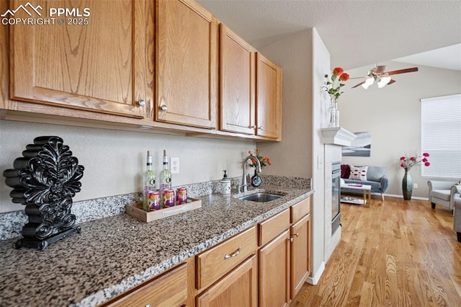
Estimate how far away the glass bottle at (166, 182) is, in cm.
132.7
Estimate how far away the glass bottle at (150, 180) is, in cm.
127.0
